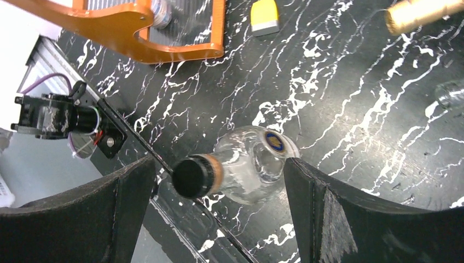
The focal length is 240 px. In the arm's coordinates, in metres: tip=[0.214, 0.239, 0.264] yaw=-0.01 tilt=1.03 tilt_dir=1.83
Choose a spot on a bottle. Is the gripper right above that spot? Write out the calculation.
Bottle: pixel (450, 90)
Where the gripper would land: (242, 161)
Offset right in the image ≈ 0.182 m
Offset up in the image ≈ 0.071 m
Image right, in the arm's axes = (cos(yaw), sin(yaw)) = (cos(-0.01), sin(-0.01)) = (1.000, -0.010)
Image up, in the arm's axes = (-sin(yaw), cos(yaw)) = (0.010, 1.000)
Move = offset right × image right + offset up × image up = 0.182 × (1.000, -0.010) + 0.071 × (0.010, 1.000) = (0.183, 0.069) m
Target = tip + move = (0.214, 0.239) + (0.183, 0.069) = (0.397, 0.308) m
Distance to move = √(0.183² + 0.069²) = 0.196 m
Lined up (within 0.02 m)? 0.196 ≥ 0.02, so no
